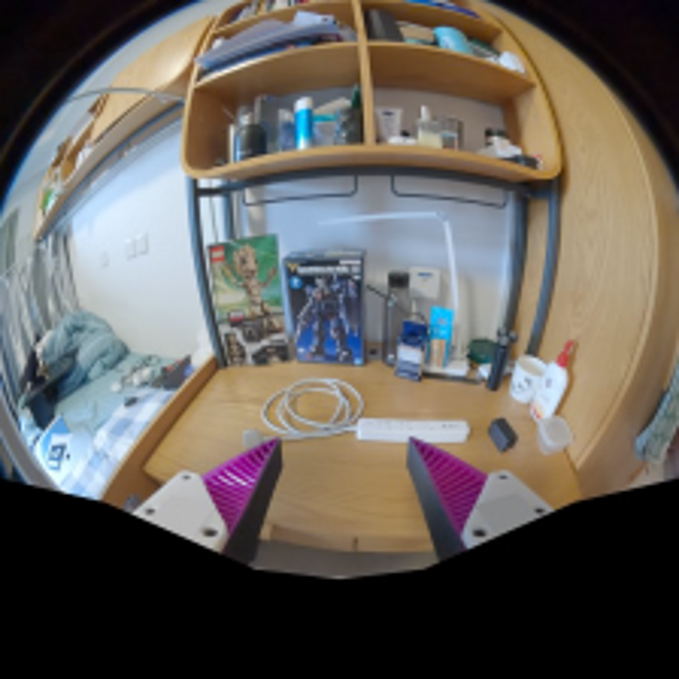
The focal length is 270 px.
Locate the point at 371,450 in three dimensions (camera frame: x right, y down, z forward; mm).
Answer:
(60, 214, 476)

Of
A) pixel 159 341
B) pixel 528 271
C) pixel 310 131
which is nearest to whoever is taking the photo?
pixel 310 131

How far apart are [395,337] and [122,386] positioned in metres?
1.130

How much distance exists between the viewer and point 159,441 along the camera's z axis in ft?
1.557

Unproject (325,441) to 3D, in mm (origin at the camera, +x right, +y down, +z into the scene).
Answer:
(-29, 204, 502)

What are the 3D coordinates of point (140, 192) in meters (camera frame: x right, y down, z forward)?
(-0.846, -0.620, 0.733)

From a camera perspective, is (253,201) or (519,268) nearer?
(519,268)

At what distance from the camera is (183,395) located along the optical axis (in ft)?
1.943

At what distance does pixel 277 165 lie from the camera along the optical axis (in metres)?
0.472

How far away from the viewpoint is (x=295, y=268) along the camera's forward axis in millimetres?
615

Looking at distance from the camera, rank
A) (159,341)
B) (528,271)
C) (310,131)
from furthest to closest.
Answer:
(159,341) > (528,271) > (310,131)

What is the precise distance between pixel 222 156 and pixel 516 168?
0.718 metres

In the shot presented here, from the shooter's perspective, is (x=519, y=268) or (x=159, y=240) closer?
(x=519, y=268)

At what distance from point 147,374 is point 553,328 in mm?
1451

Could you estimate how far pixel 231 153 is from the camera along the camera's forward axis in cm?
44.8

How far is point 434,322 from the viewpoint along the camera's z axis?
62.4 centimetres

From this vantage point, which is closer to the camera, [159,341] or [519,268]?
[519,268]

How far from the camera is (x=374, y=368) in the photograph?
0.723 meters

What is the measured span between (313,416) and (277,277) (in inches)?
14.33

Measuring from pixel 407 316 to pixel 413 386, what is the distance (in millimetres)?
177

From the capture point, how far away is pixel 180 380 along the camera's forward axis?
0.891 metres

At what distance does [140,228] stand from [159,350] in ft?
1.982

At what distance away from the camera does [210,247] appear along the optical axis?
61.3 centimetres
